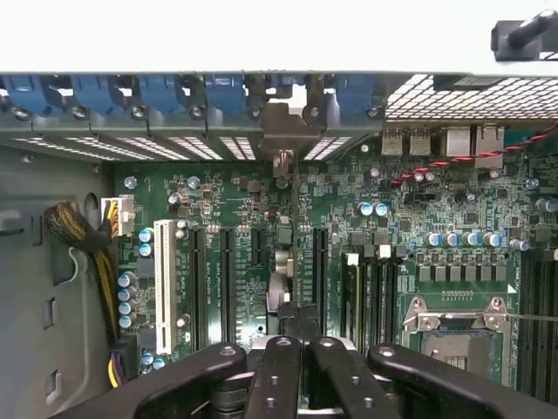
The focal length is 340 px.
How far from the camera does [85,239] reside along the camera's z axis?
16.5 cm

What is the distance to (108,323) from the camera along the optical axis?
225mm

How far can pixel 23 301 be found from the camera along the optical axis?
15.3cm

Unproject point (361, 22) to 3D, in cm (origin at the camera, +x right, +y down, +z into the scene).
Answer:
(1.9, -4.4, 7.8)

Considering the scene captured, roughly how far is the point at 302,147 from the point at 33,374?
0.164 meters

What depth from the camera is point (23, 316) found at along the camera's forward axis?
15.3 cm

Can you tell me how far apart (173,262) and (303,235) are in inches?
3.45

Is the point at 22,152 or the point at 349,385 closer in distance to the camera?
the point at 349,385

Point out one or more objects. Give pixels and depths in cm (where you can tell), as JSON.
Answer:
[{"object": "processor socket", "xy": [457, 336], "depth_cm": 23.3}, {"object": "gpu", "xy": [282, 284]}]

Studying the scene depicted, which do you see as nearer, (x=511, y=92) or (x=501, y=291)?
(x=511, y=92)

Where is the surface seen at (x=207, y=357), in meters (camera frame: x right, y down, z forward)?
(-0.020, 0.041, 0.098)

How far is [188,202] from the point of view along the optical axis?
22.8 cm

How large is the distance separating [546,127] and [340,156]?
0.413 ft

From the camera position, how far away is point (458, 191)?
0.231 metres

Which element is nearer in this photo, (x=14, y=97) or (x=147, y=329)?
(x=14, y=97)

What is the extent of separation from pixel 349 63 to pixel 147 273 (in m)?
0.193

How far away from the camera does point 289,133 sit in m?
0.122

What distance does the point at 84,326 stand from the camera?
0.662 feet
